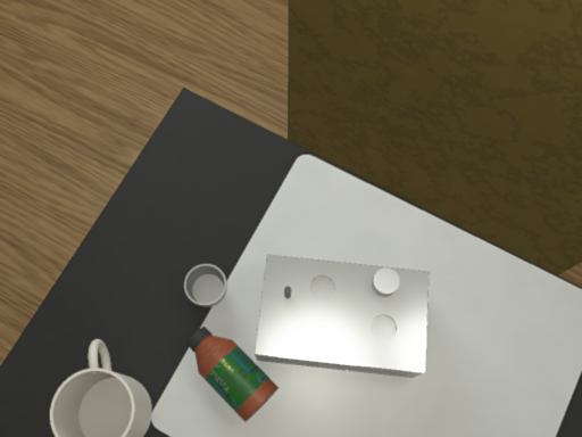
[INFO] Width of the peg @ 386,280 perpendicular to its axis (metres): 0.03 m
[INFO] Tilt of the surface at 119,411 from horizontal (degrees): 0 degrees
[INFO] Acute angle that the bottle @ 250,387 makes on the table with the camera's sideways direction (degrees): 45 degrees
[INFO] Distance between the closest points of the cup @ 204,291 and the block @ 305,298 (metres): 0.05 m
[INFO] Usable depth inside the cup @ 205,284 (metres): 0.03 m
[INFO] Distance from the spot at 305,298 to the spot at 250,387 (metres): 0.12 m
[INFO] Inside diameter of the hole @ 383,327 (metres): 0.03 m
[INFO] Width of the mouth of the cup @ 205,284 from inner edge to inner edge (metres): 0.05 m
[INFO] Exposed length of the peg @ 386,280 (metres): 0.02 m
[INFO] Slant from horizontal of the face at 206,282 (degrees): 0 degrees
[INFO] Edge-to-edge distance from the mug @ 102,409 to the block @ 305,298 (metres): 0.14 m
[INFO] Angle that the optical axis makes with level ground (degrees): 73 degrees
